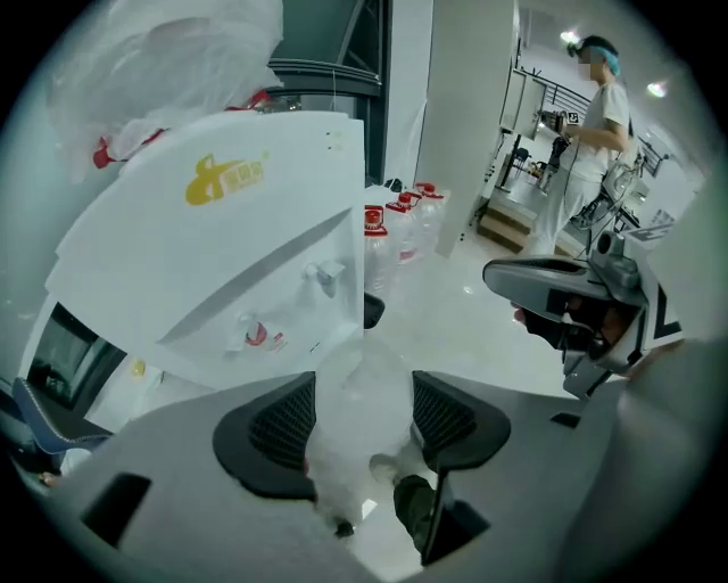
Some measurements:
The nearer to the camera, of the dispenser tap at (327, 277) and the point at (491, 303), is the dispenser tap at (327, 277).
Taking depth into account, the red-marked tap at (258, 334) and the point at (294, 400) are 12.4 centimetres apart.
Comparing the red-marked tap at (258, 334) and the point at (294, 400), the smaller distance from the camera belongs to the point at (294, 400).
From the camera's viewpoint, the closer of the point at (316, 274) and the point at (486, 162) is the point at (316, 274).
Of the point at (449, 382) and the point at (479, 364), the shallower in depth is the point at (449, 382).
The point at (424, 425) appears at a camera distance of 7.4 centimetres.
